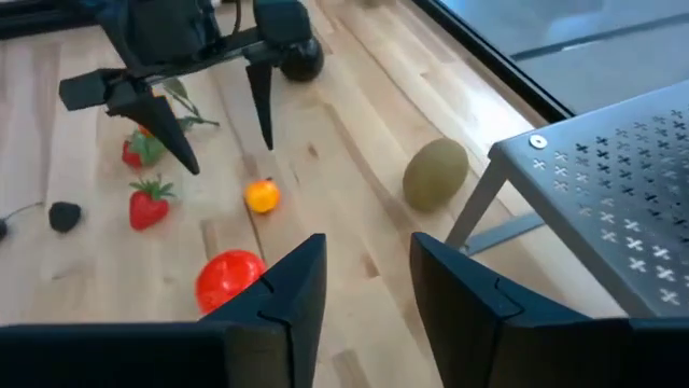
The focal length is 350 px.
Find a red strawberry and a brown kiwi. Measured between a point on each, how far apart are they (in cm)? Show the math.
Red strawberry: pixel (149, 206), depth ≈ 30.3 cm
Brown kiwi: pixel (436, 170), depth ≈ 31.0 cm
Gap in the image plane ≈ 25.2 cm
Depth gap = 31.0 - 30.3 = 0.7 cm
Distance = sqrt(gap in the image plane^2 + depth gap^2) = sqrt(25.2^2 + 0.7^2) = 25.2 cm
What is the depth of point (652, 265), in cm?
15.6
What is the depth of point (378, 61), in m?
0.481
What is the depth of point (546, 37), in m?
2.145
